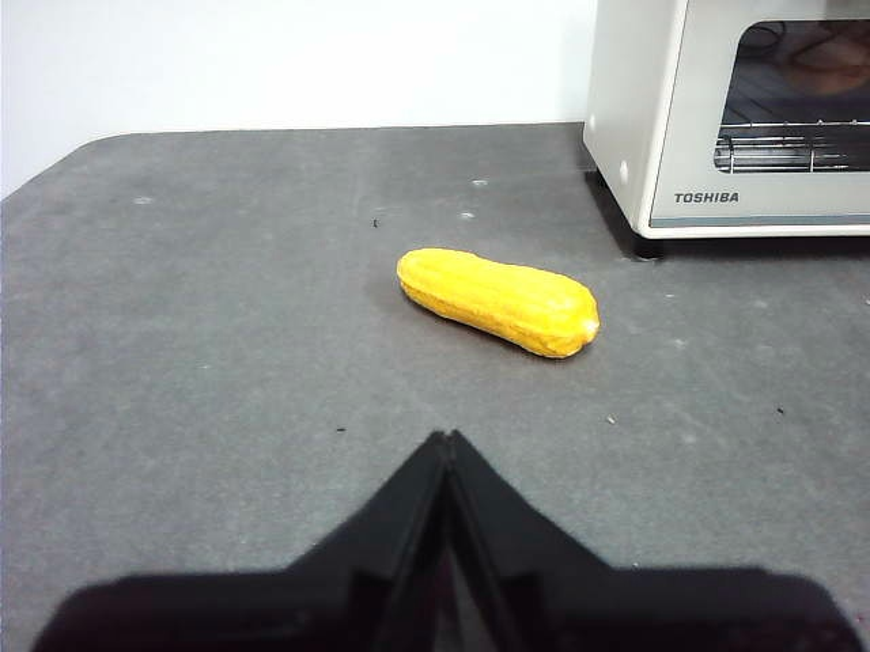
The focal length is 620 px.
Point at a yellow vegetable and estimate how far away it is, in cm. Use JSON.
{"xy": [538, 309], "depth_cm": 32.8}
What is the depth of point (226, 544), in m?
0.251
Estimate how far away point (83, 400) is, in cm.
32.6
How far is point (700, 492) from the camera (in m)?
0.267
